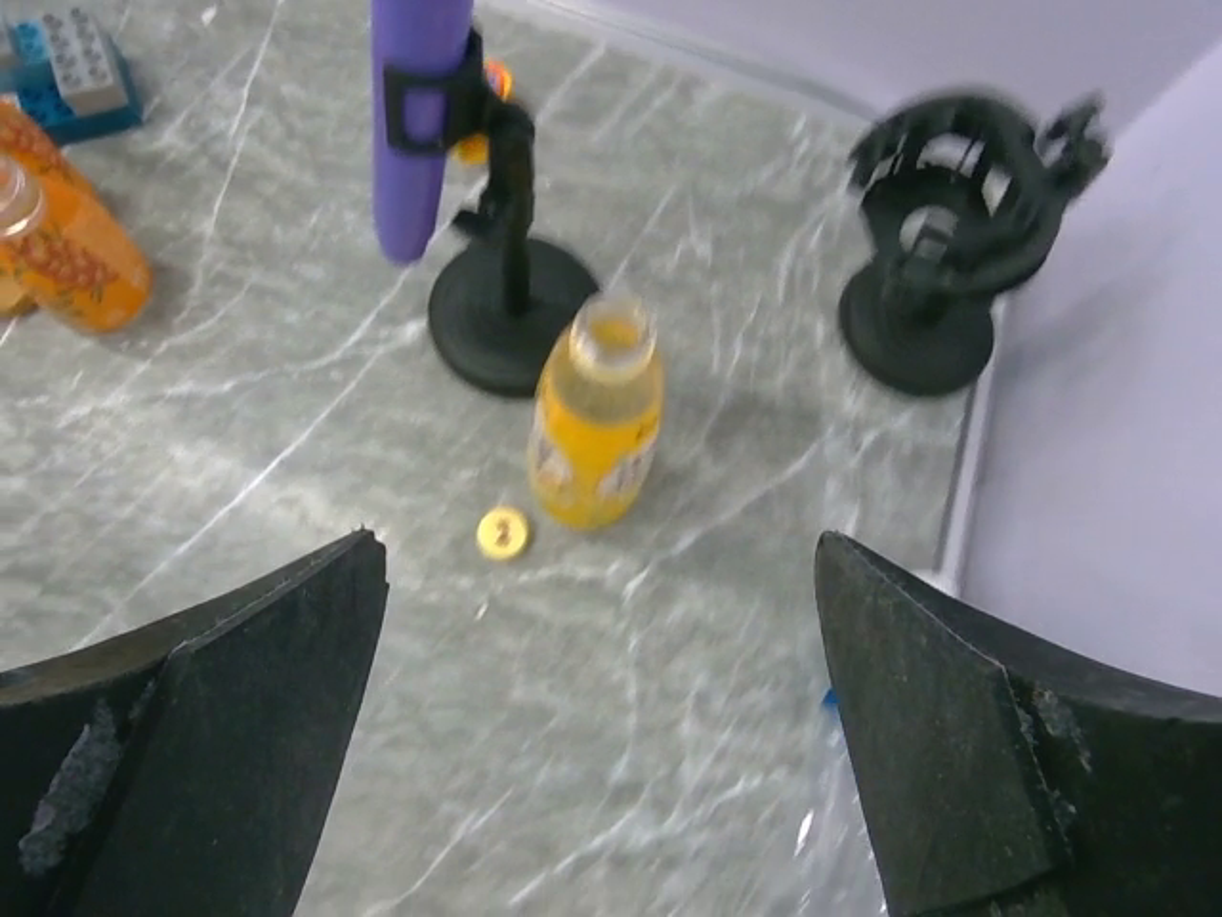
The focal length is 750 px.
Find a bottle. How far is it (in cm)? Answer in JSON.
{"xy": [592, 447], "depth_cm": 32.2}
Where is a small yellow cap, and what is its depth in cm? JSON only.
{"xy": [503, 533], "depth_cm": 44.8}
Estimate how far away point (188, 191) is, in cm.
50.0
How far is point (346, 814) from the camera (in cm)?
40.4
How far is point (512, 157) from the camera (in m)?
0.33
